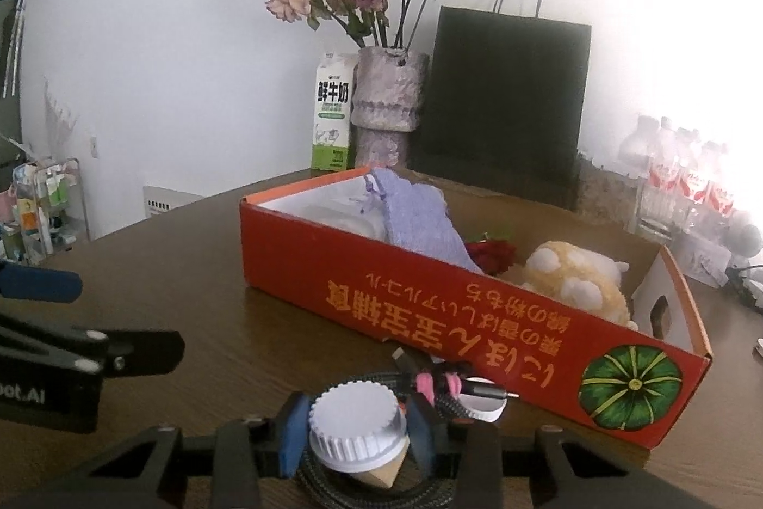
Q1. Suppose the image is rotated 180 degrees. Which of the orange-and-white soft toy at pixel (579, 277) or the white ridged bottle cap at pixel (355, 422) would end up nearer the bottom edge?
A. the orange-and-white soft toy
B. the white ridged bottle cap
A1. A

Q2. If the photo is cropped starting at the upper edge, would the orange-and-white soft toy at pixel (579, 277) be removed before the white ridged bottle cap at pixel (355, 422)?
A. yes
B. no
A2. A

Q3. If the orange-and-white soft toy at pixel (579, 277) and the white ridged bottle cap at pixel (355, 422) got mixed up and traded places, where would the orange-and-white soft toy at pixel (579, 277) sit relative to the white ridged bottle cap at pixel (355, 422) afterward, left or right?
A. left
B. right
A3. A

Q4. Looking at the front of a transparency of this image, is the white ridged bottle cap at pixel (355, 422) on the left or right of the orange-and-white soft toy at pixel (579, 277)?
A. right
B. left
A4. B

